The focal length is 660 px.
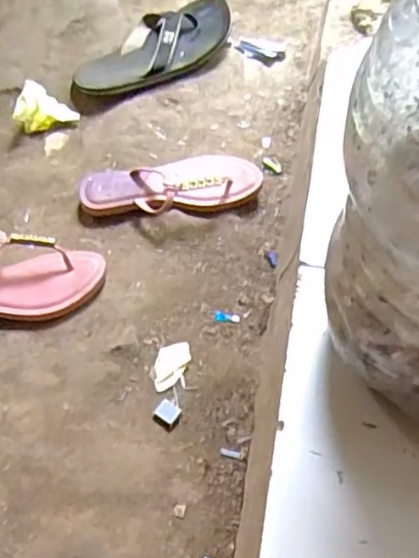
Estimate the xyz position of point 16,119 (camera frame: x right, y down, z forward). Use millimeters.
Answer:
(-262, -216, 909)

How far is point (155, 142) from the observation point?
898 mm

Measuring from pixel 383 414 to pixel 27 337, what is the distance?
0.398 meters

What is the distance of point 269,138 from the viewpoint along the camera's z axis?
2.991 feet

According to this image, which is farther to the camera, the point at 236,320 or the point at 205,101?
the point at 205,101

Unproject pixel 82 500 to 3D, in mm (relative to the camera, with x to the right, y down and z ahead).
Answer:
(-124, 216, 632)

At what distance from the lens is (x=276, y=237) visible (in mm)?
815

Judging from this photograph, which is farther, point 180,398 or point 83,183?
point 83,183

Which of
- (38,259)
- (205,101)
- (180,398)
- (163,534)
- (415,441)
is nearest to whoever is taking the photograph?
(415,441)

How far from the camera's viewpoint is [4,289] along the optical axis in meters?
0.755

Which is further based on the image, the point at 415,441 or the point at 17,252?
the point at 17,252

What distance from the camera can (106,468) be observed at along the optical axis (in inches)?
25.72

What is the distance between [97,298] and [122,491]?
0.225 meters

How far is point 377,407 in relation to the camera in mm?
579

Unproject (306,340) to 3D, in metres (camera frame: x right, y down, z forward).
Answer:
(0.092, 0.058, 0.617)

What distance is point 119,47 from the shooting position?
0.996 m

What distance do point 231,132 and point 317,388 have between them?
0.450 meters

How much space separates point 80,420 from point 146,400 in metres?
0.071

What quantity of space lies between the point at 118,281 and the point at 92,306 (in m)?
0.044

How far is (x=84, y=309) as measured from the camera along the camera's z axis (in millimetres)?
750

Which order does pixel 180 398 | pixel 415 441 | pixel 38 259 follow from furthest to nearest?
pixel 38 259 > pixel 180 398 > pixel 415 441

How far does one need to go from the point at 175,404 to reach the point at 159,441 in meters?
0.044

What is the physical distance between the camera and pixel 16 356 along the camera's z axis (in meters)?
0.721
